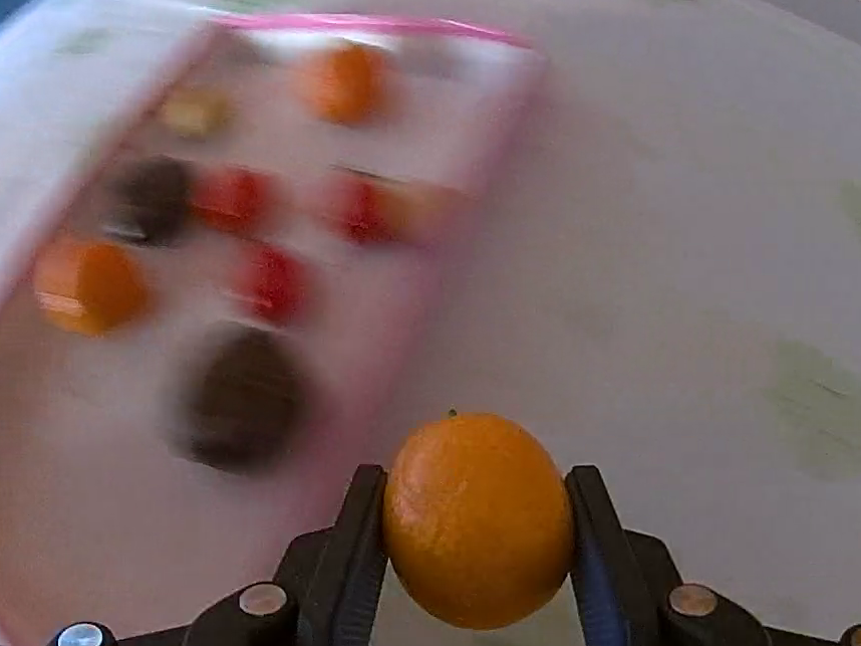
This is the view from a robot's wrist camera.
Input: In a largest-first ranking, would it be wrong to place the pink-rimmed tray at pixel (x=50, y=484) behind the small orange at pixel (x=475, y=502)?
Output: Yes.
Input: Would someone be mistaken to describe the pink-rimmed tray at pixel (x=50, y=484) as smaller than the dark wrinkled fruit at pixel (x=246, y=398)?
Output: Yes.
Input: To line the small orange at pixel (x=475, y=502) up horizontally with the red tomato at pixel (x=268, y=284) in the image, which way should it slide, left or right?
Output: Left.
